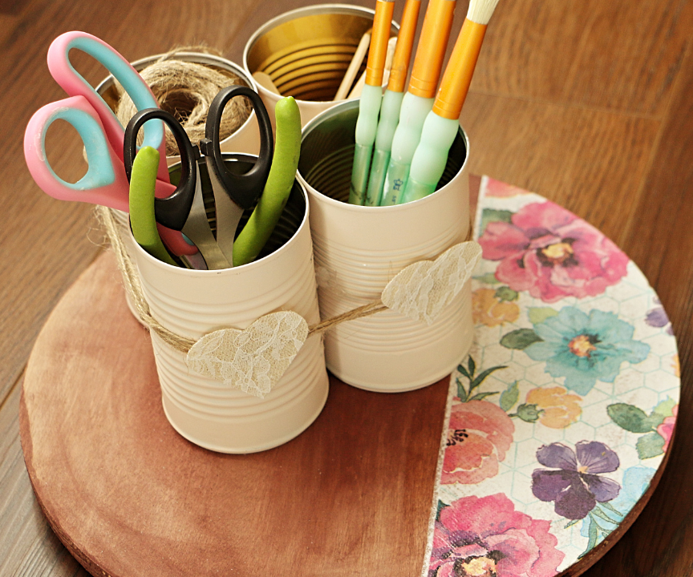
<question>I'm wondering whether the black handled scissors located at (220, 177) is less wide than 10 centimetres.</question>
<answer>Yep.</answer>
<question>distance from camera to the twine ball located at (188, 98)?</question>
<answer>57.9 centimetres.</answer>
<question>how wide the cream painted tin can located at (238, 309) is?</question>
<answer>7.7 centimetres.</answer>
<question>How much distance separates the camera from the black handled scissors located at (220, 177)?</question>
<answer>49.0 centimetres.</answer>
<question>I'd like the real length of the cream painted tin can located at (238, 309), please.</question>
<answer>13.3 centimetres.</answer>
